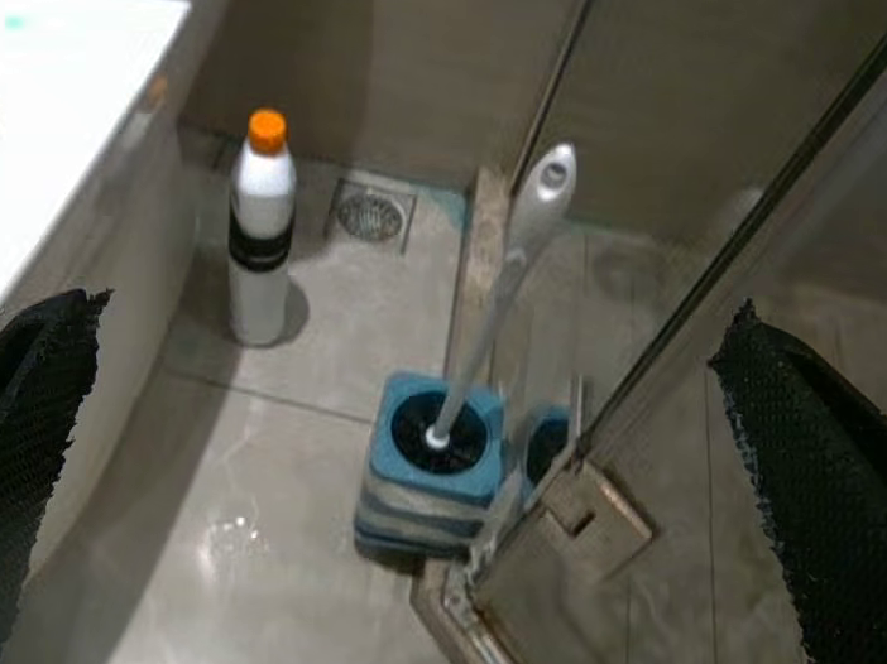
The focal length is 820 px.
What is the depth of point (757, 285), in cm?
32.4
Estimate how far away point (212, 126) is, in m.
1.044
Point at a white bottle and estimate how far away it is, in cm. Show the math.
Position in the image: (263, 172)
Opposite edges: (229, 225), (292, 228)
Apparent size = √((292 - 229)² + (228 - 225)²) = 63 px
Actual size ≈ 5.8 cm
Distance = focal length × actual size / apparent size = 820 × 5.8 / 63 = 75.5 cm
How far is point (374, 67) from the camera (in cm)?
92.2
